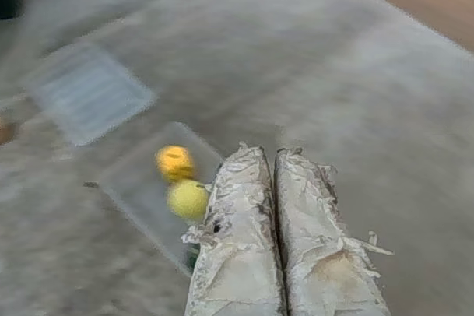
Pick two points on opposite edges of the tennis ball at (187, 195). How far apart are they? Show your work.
True size ≈ 6.3 cm
Edge pixels: (181, 217), (192, 181)
Size in pixels = √((192 - 181)² + (217 - 181)²) = 38 px
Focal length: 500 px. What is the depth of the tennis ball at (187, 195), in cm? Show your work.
Depth = focal length × true size / size in pixels = 500 × 6.3 / 38 = 82.9 cm
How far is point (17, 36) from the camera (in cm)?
121.7
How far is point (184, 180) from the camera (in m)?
0.891
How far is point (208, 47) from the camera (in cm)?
112.9
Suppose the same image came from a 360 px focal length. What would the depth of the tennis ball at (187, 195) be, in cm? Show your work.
Depth = focal length × true size / size in pixels = 360 × 6.3 / 38 = 59.7 cm
